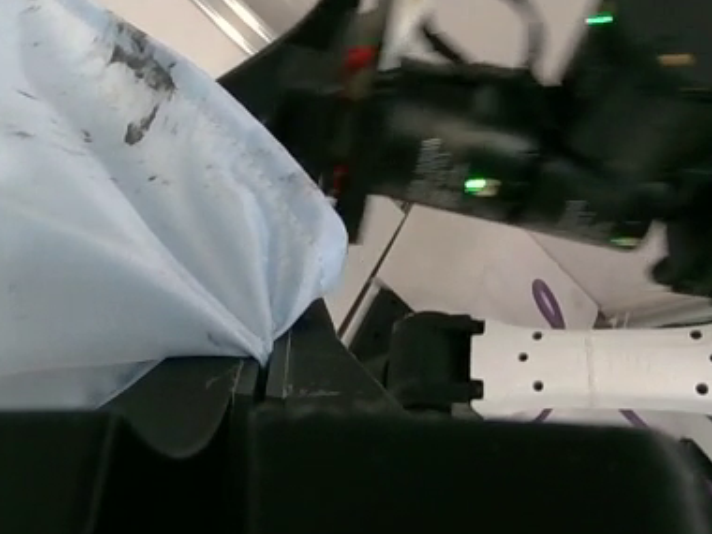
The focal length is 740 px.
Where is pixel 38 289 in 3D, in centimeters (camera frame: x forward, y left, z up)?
(11.1, 4.9, -0.4)

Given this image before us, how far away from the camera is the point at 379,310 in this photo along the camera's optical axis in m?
0.700

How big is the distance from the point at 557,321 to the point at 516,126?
24.02 inches

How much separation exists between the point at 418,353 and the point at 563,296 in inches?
14.24

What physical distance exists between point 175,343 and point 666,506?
0.270 feet

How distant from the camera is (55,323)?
0.363 feet

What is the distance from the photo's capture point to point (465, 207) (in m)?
0.283

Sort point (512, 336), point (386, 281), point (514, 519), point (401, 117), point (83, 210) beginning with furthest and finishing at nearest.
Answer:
point (386, 281) → point (512, 336) → point (401, 117) → point (83, 210) → point (514, 519)

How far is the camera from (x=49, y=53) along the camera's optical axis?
132mm

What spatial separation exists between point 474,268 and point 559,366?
283mm

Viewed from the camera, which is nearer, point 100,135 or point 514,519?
point 514,519

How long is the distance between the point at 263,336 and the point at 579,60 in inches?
6.95

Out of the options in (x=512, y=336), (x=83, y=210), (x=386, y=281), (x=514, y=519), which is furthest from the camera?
(x=386, y=281)

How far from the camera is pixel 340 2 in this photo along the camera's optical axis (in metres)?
0.299

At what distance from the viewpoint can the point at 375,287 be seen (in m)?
0.711

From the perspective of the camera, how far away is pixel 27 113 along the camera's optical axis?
12.4 centimetres

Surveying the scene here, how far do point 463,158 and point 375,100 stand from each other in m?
0.039

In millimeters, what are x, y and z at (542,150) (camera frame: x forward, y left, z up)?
(268, -67, 42)

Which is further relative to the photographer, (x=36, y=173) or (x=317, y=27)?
(x=317, y=27)

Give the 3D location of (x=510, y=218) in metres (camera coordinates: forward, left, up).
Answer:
(0.287, -0.059, 0.019)

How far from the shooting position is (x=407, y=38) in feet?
0.835

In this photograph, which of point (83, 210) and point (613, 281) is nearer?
point (83, 210)

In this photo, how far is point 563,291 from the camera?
0.865 meters
